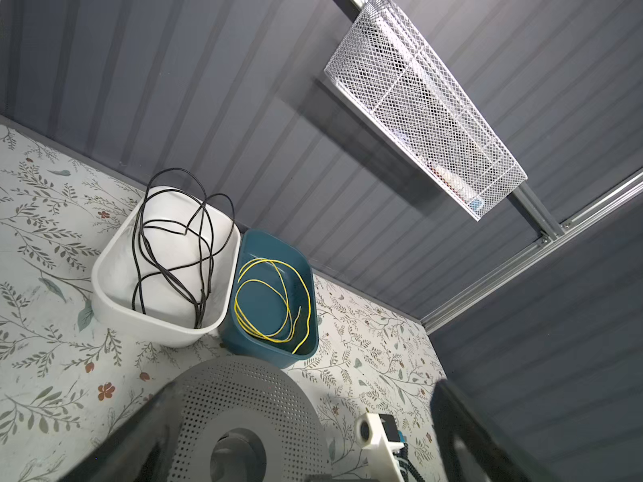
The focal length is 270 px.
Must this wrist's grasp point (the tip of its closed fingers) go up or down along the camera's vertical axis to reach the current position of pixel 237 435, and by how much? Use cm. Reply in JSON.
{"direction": "down", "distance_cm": 13.9}

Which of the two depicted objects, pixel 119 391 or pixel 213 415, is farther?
pixel 119 391

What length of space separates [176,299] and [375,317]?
528 millimetres

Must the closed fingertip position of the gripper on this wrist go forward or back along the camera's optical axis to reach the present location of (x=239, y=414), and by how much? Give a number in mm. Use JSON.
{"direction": "forward", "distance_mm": 187}

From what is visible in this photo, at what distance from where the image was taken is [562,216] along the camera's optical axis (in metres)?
0.769

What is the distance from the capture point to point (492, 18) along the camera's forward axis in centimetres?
45.7

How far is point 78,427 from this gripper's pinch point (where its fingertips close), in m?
0.307

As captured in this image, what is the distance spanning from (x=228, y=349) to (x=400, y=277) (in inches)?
22.72

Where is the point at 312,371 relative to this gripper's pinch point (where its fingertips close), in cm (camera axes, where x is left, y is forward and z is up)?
(1.1, 40.4, -17.3)

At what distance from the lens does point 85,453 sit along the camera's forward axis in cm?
24.6

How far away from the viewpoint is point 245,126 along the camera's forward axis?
0.500m

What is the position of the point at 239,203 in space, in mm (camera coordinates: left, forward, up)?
(185, 599, 78)

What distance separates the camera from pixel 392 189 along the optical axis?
0.636m

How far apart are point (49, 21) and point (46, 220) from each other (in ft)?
0.887

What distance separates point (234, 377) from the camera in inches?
11.81

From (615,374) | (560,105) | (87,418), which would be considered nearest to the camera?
(87,418)

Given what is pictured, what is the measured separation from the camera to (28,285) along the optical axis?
29.3cm

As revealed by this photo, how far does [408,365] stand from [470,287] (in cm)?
35.8

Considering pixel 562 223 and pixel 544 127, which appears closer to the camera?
pixel 544 127

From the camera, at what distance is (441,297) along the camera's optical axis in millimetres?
927

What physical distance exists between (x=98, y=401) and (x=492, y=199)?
2.137 feet

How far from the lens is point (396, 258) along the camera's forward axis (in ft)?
2.566

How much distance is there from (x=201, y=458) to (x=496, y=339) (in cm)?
85.3

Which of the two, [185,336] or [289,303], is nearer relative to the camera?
[185,336]

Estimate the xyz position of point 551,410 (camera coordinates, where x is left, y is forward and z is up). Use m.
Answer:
(-0.544, 0.673, -0.376)

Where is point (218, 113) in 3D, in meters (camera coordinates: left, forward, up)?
(0.188, 0.479, 0.216)

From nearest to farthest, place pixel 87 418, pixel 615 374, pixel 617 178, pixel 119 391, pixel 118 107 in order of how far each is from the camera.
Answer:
1. pixel 87 418
2. pixel 119 391
3. pixel 118 107
4. pixel 615 374
5. pixel 617 178
